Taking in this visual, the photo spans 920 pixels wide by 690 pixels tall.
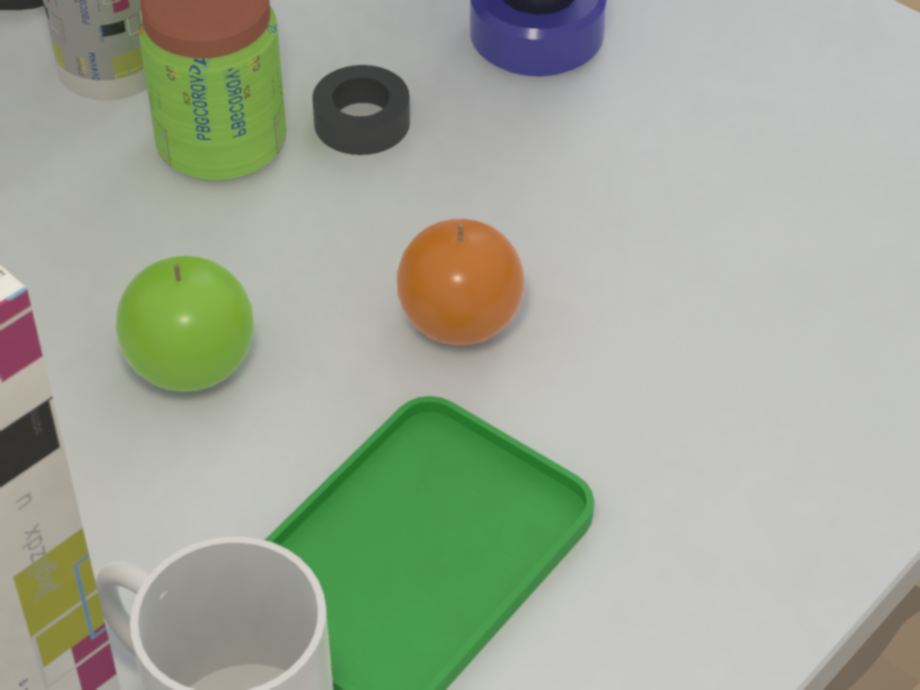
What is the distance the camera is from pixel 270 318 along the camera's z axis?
1041mm

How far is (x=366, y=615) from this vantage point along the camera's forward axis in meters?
0.916

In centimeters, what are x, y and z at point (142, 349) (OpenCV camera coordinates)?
(-15.2, 0.2, 97.0)

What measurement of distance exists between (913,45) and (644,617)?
0.437m

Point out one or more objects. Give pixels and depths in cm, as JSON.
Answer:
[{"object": "jar", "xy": [214, 84], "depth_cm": 105.0}, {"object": "tray", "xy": [431, 544], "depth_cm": 94.3}]

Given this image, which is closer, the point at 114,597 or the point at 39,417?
the point at 39,417

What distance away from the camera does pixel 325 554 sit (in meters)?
0.939

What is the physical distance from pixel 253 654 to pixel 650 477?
211 mm

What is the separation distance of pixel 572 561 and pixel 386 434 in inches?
4.43

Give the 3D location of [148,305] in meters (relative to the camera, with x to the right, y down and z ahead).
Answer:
(-0.148, -0.019, 0.968)

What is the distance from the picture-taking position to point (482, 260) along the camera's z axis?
99.0cm

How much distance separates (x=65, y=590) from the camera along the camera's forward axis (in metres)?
0.746

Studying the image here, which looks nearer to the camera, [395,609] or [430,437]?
[395,609]

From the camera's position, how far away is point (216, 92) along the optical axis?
105.5 centimetres

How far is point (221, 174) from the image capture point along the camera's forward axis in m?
1.098

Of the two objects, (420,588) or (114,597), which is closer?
(114,597)

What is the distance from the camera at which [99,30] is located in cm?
111.3

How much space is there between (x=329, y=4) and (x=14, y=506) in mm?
579
